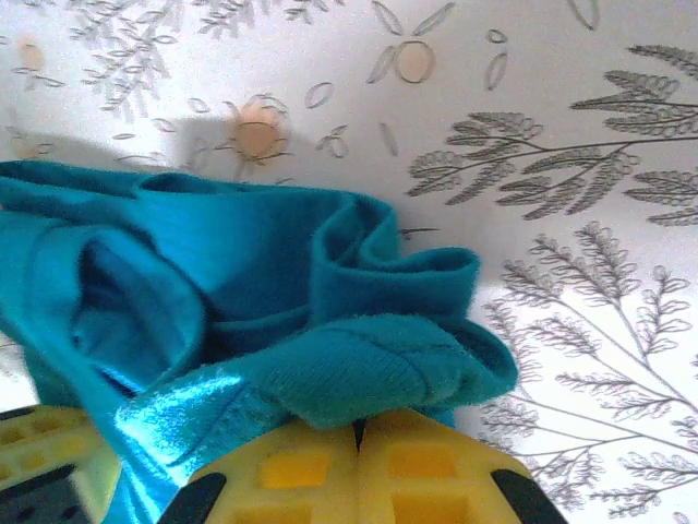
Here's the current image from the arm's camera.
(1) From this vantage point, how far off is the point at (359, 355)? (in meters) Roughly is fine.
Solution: 0.07
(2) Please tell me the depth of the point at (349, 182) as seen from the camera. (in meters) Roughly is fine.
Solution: 0.12
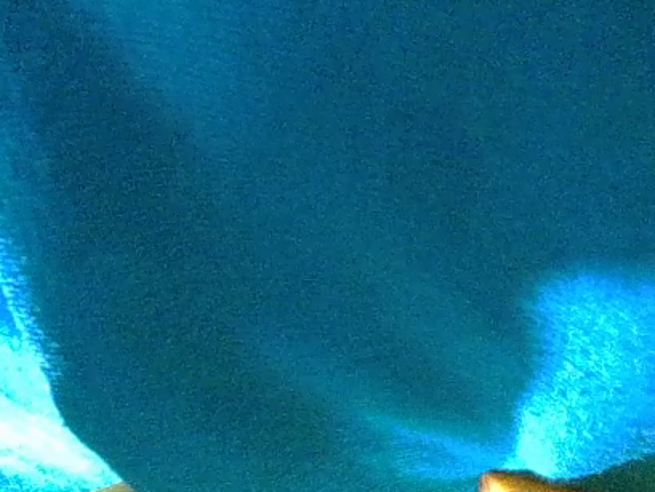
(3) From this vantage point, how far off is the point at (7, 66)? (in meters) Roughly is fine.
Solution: 0.06
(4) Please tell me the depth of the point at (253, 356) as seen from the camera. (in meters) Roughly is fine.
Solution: 0.08
